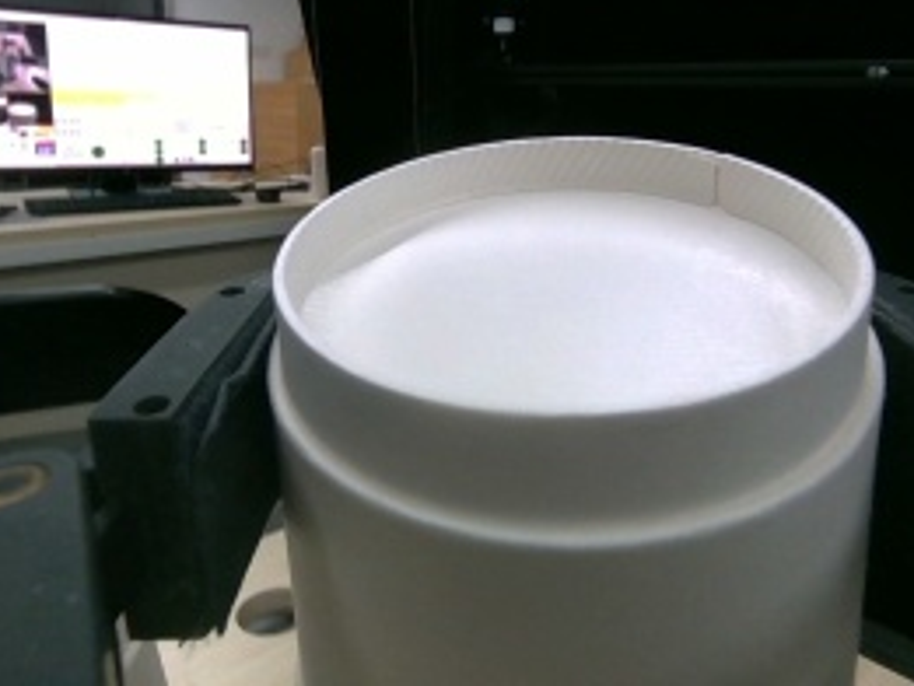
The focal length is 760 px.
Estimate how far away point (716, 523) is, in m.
0.06
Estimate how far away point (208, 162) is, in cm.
190.8
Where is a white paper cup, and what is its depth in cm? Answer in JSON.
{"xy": [576, 362], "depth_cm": 7.7}
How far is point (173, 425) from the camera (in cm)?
6.9
